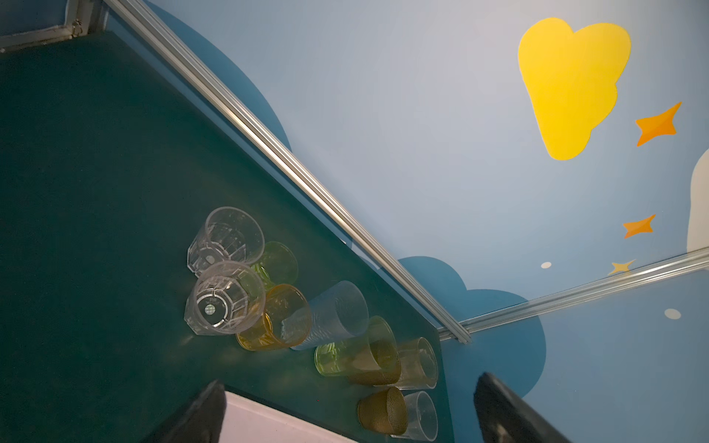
> Determine whether pixel x=237, y=169 is positioned farther from the camera than pixel x=445, y=230. (yes/no)
No.
> Check whether pixel x=157, y=343 lies at a greater depth than pixel x=592, y=247. (yes/no)
No.
> Guess how far pixel x=638, y=90 is from the lens. In centimetres, please. Roughly is fine. Just the number.
40
> Where along the depth axis is pixel x=73, y=85, counting from the camera (centimetres)? Roughly is fine. Just the number.
34
> Depth reading at pixel x=132, y=80 (centimetres)? Roughly is fine. Just the number.
41
> What is the Euclidean distance between pixel x=638, y=90 and pixel x=445, y=230 (centimetres)? Roughly is fine. Just the number.
38
> How far is pixel x=157, y=343 from pixel x=73, y=85 (centimetres)? Roughly is fine. Just the number.
35
